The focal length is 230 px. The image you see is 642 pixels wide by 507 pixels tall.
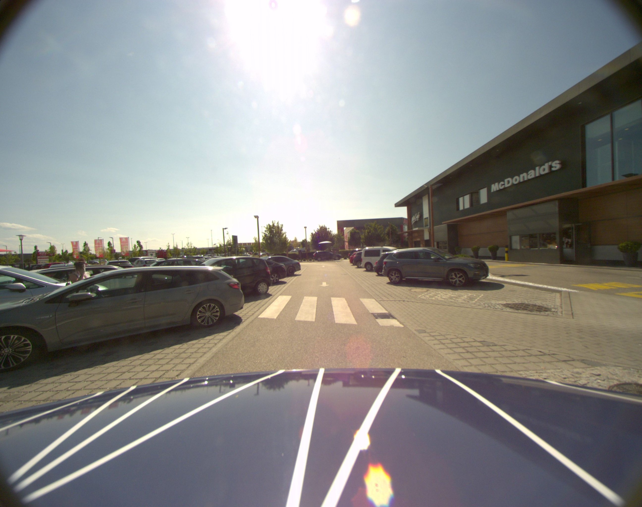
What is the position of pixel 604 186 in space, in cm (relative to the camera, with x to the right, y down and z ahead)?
(1320, -327, 1054)

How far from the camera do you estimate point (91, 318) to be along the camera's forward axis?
3.80 m

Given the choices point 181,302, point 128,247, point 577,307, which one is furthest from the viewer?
point 128,247

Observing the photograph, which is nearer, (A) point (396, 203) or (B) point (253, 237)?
(A) point (396, 203)

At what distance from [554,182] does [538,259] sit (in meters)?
5.01

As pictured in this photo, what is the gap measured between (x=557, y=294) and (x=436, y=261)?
11.7 feet

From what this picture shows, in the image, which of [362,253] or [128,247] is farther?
[128,247]

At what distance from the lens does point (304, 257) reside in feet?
144

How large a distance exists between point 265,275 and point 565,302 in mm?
9286

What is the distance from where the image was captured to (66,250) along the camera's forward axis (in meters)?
53.0

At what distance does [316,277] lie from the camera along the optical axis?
15621 mm

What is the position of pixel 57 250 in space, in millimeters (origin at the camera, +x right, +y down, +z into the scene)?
(-64565, -1318, 55015)

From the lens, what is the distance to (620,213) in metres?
11.2

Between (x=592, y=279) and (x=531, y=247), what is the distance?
26.3ft

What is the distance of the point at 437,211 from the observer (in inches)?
1143

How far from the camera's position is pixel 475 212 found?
21.8m

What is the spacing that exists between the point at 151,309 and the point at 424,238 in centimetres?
3433

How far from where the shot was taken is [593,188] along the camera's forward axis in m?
11.0

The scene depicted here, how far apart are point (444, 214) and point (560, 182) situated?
1359cm

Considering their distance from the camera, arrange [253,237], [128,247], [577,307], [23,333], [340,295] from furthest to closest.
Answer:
[253,237]
[128,247]
[340,295]
[577,307]
[23,333]

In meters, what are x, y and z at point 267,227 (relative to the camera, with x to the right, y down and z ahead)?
(-6.38, -3.24, 26.07)

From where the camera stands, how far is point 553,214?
13401 millimetres

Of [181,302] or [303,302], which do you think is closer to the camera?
[181,302]
